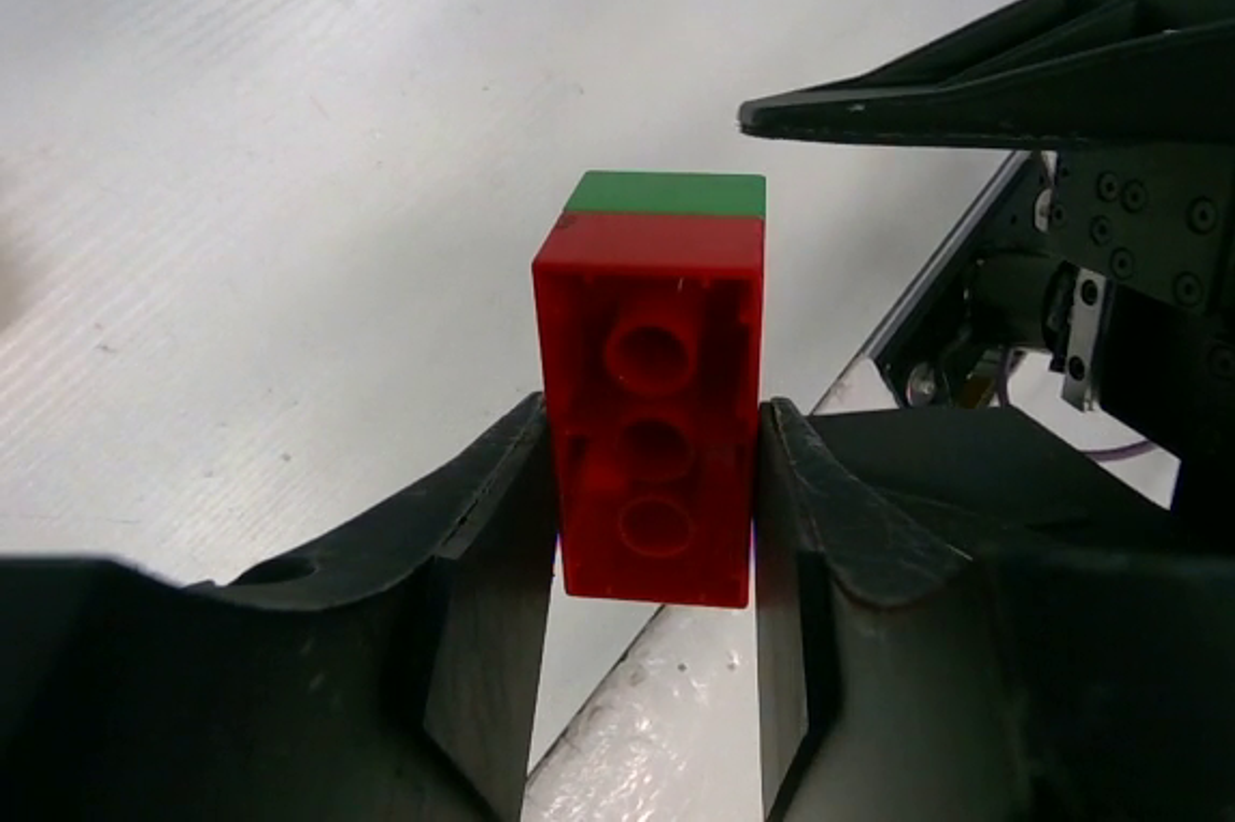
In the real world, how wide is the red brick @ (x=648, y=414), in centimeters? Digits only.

3.1

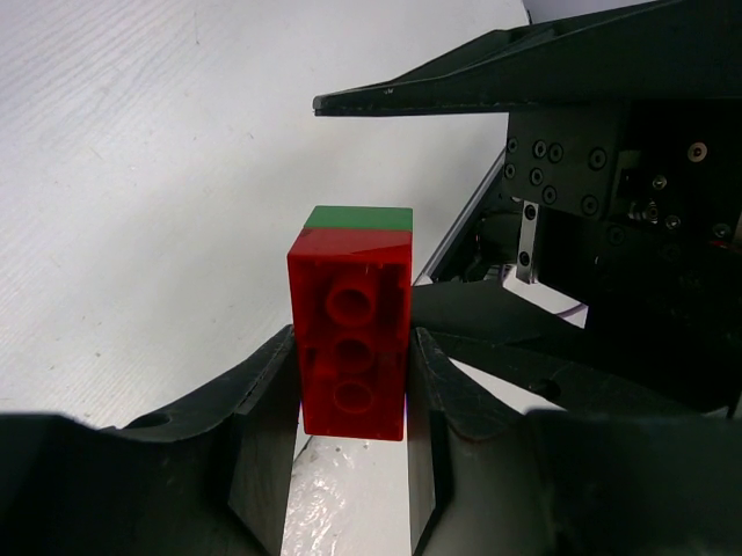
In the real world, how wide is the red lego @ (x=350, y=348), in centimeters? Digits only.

3.1

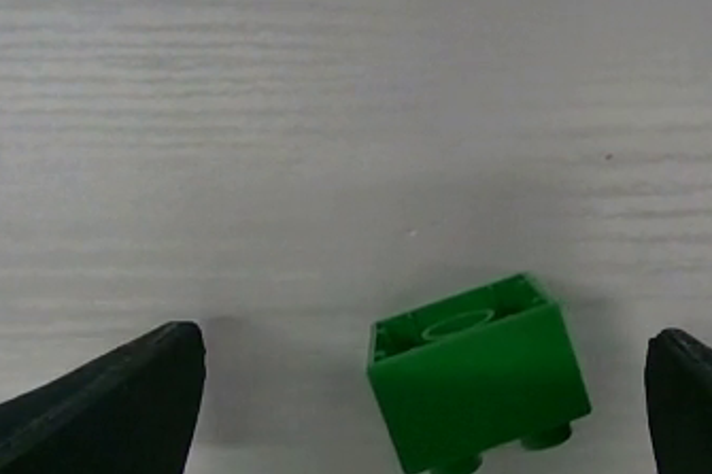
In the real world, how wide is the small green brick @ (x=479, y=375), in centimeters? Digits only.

3.1

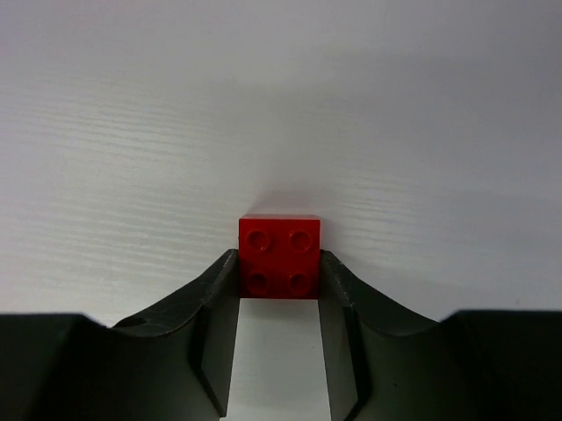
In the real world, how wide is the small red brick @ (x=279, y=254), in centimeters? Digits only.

3.1

